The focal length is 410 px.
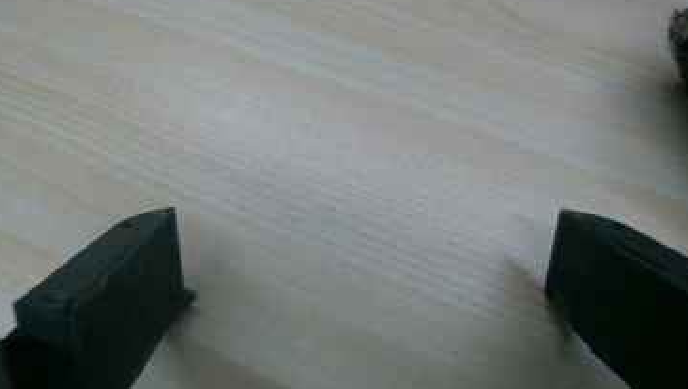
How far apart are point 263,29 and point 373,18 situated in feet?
0.126

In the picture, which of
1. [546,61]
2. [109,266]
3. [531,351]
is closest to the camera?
[109,266]

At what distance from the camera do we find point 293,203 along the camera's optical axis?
11.0 centimetres

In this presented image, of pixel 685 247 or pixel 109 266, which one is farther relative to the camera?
pixel 685 247

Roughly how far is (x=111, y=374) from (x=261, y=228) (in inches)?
2.03

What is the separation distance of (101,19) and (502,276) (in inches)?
6.03

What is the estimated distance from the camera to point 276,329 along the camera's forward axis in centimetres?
9.5

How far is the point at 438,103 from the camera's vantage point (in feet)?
0.420

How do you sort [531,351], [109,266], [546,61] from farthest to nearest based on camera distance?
[546,61], [531,351], [109,266]

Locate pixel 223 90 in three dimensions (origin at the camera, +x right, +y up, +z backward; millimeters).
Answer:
(-38, 33, -128)

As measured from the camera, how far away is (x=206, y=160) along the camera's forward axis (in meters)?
0.115

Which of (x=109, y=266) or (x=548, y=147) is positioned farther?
(x=548, y=147)

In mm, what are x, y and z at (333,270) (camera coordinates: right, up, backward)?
(-3, -19, -102)

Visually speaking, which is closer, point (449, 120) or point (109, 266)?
point (109, 266)

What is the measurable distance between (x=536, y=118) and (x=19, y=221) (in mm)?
148

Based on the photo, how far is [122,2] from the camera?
0.477 feet

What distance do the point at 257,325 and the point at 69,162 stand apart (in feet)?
0.238

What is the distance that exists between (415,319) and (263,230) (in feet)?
0.143

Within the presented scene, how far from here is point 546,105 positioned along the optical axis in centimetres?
12.9

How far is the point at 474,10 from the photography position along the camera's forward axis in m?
0.149

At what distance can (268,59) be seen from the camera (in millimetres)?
134

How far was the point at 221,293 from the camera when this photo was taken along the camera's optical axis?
0.321 feet

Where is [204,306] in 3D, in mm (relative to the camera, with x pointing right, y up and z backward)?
(-33, -27, -96)
